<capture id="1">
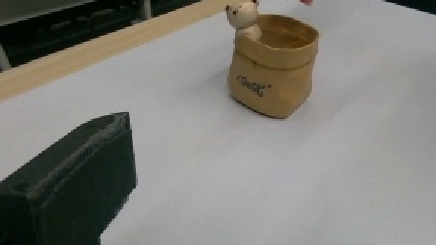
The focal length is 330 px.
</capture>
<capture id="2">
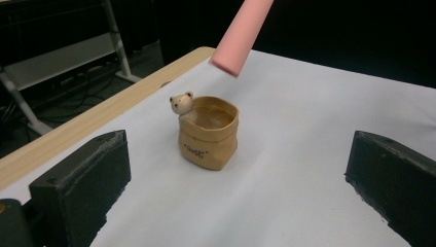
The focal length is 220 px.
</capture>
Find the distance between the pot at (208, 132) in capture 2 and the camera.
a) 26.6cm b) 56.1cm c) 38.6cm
a
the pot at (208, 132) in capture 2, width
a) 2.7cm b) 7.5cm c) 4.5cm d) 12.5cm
b
